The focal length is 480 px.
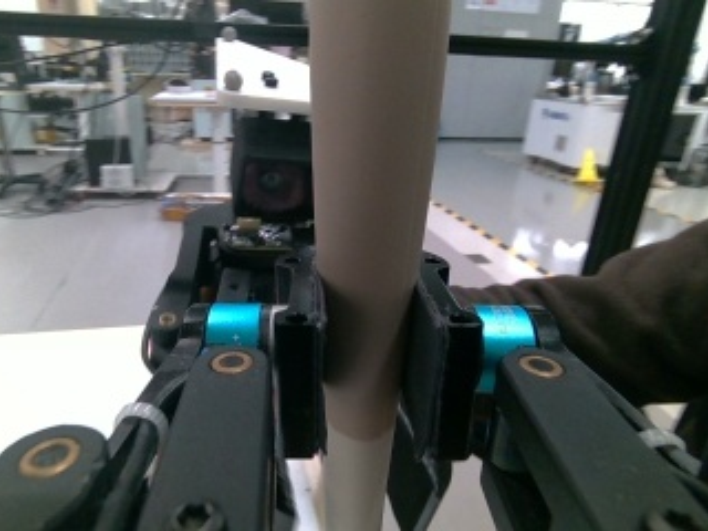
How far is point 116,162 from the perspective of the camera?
310.3cm

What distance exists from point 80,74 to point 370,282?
4.425m

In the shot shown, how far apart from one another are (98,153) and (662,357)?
3416 mm

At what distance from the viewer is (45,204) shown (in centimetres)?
294.9

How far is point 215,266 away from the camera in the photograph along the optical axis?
0.170 m

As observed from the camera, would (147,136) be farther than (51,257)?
Yes

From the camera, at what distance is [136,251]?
7.828 ft

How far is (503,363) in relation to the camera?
0.248 ft

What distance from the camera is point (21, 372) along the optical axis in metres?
0.445

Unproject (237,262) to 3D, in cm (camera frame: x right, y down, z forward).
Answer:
(-4.2, -0.1, 16.9)

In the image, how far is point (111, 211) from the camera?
294.5 cm

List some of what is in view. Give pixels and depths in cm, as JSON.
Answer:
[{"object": "handle", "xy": [379, 222], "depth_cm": 8.0}]

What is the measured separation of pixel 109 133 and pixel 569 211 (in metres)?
3.187

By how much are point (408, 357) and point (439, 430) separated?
1.6 centimetres

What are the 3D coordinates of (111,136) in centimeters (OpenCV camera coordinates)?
(-164.8, -88.1, 312.0)

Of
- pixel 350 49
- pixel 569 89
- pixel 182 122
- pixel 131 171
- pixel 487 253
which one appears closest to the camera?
pixel 350 49

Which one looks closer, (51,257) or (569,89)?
(51,257)

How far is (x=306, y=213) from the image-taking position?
17.8 cm
